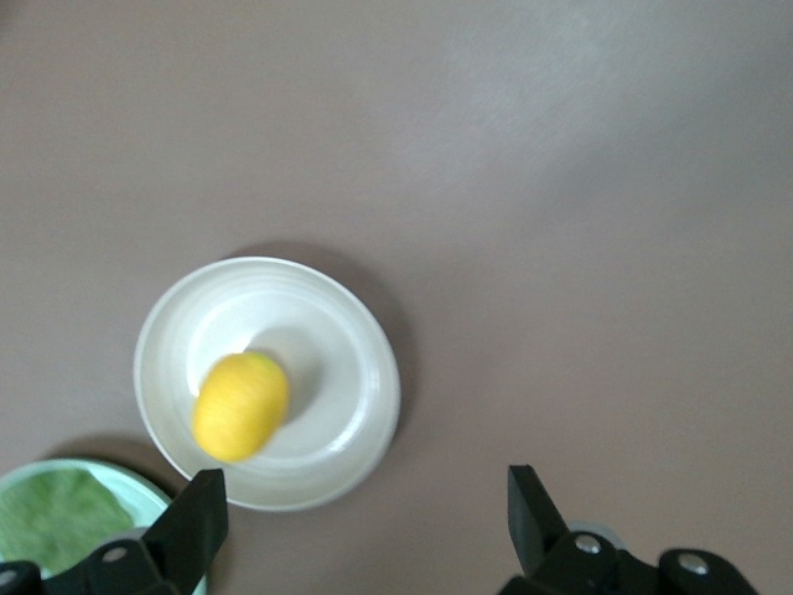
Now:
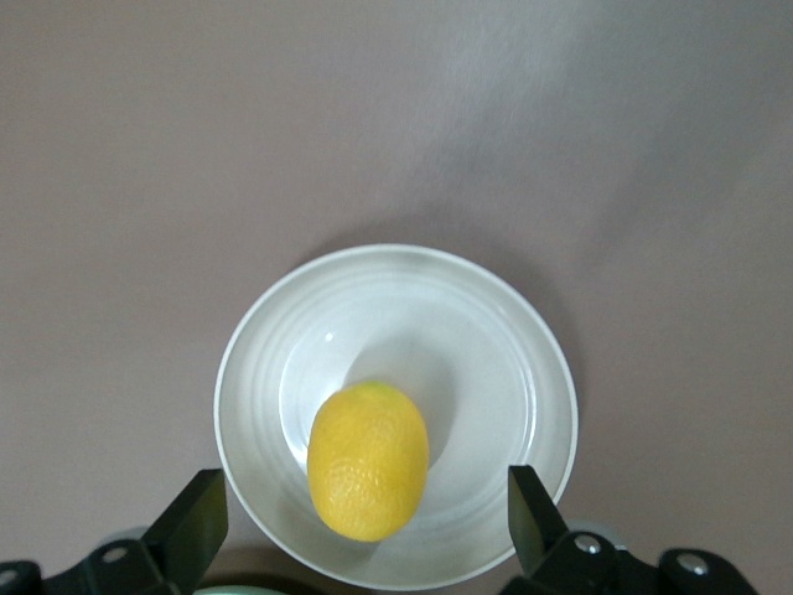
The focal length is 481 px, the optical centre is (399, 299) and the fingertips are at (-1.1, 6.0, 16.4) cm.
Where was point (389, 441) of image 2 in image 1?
[255, 398]
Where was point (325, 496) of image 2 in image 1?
[200, 421]
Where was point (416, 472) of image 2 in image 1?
[269, 425]
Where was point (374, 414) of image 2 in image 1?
[250, 377]
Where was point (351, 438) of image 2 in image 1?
[229, 388]
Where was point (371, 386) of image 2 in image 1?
[257, 357]
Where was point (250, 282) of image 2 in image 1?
[200, 250]
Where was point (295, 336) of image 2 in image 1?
[221, 301]
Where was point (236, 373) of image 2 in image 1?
[167, 314]
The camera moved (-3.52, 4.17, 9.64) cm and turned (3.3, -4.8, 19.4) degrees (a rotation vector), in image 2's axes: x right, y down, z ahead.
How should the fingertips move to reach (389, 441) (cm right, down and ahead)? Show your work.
Match in image 1: (255, 398)
Lens distortion: small
Corrected for the turn = (255, 398) rotated by (-3.3, 4.8, -19.4) degrees = (340, 460)
Shift in x = 340 - 389 = -49 px
Pixels from centre = 340 - 399 = -59 px
Depth = (focal length * move right - pixels from centre * move ahead) / shift = (481 * (-3.52) - (-59) * 9.64) / (-49) = (-1693.12 - (-568.76)) / (-49) = -1124.36 / (-49) = 22.9 cm
Right of the camera = (x - centre x) * depth / focal length = (389 - 399) * 22.9 / 481 = -0.5 cm
Down from the camera = (y - centre y) * depth / focal length = (441 - 299) * 22.9 / 481 = 6.8 cm
From the fingertips = (right, down, depth) - fingertips = (-0.5, 6.8, 22.9) - (-1.1, 6.0, 16.4) = (0.6, 0.8, 6.5) cm
Is that point where the fingertips would close? no
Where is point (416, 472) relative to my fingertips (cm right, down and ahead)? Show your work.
Match in image 1: (269, 425)
Lens distortion: small
Corrected for the turn = (269, 425) rotated by (-3.3, 4.8, -19.4) degrees = (362, 482)
Shift in x = 362 - 416 = -54 px
Pixels from centre = 362 - 399 = -37 px
Depth = (focal length * move right - pixels from centre * move ahead) / shift = (481 * (-3.52) - (-37) * 9.64) / (-54) = (-1693.12 - (-356.68)) / (-54) = -1336.44 / (-54) = 24.7 cm
Right of the camera = (x - centre x) * depth / focal length = (416 - 399) * 24.7 / 481 = 0.9 cm
Down from the camera = (y - centre y) * depth / focal length = (472 - 299) * 24.7 / 481 = 8.9 cm
From the fingertips = (right, down, depth) - fingertips = (0.9, 8.9, 24.7) - (-1.1, 6.0, 16.4) = (2.0, 2.9, 8.3) cm
Is that point where the fingertips would close? no
